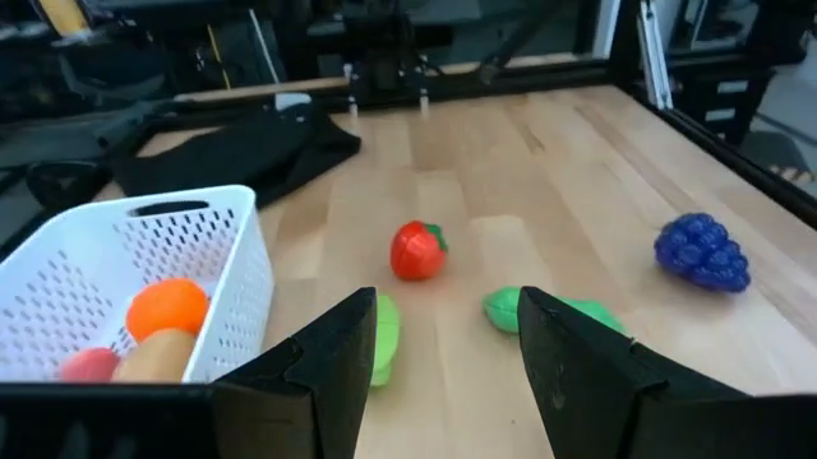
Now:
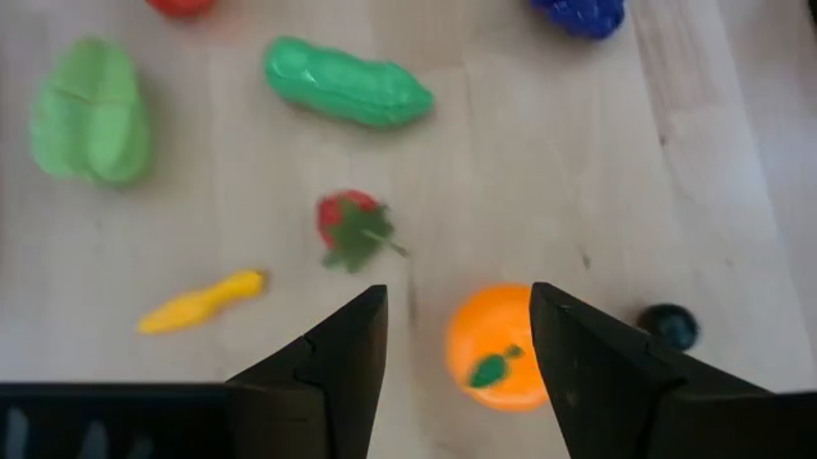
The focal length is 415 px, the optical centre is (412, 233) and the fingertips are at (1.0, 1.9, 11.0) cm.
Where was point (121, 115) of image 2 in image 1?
[397, 331]
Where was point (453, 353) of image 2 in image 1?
out of view
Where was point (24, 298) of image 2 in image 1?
out of view
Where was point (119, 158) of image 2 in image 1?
[387, 363]
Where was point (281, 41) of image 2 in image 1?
[505, 288]
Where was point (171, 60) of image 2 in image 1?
[407, 309]
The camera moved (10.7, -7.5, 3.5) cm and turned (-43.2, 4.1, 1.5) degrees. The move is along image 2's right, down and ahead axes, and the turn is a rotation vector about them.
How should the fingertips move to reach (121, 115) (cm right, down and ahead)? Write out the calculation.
Same point in image 1: (397, 331)
Lens distortion: small
With the camera's turn undone = (397, 331) rotated by (43.2, -4.1, -1.5) degrees = (360, -5)
Parallax in x = 360 − 121 = 239 px
Pixels from centre = 360 − 412 = -52 px
Depth = (focal length × move right − pixels from centre × move ahead) ÷ parallax = (415 × 10.7 − (-52) × 3.5) ÷ 239 = (4440.5 − (-182)) ÷ 239 = 4622.5 ÷ 239 = 19.3 cm
Right of the camera ≈ -13.7 cm
Down from the camera ≈ -5.6 cm
Offset = (right, down, depth) − fingertips = (-13.7, -5.6, 19.3) − (1.0, 1.9, 11.0) = (-14.7, -7.5, 8.3) cm
Between the fingers? no
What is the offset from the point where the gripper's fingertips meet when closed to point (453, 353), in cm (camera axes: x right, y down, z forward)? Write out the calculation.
Same point in image 1: out of view, so can't triangulate
Depth by eye ≈ 17.0 cm
Right of the camera = (x − centre x) × depth ÷ focal length = (453 − 412) × 17.0 ÷ 415 = 1.7 cm
Down from the camera = (y − centre y) × depth ÷ focal length = (353 − 233) × 17.0 ÷ 415 = 4.9 cm
Offset = (right, down, depth) − fingertips = (1.7, 4.9, 17.0) − (1.0, 1.9, 11.0) = (0.7, 3.0, 6.0) cm
Between the fingers? no
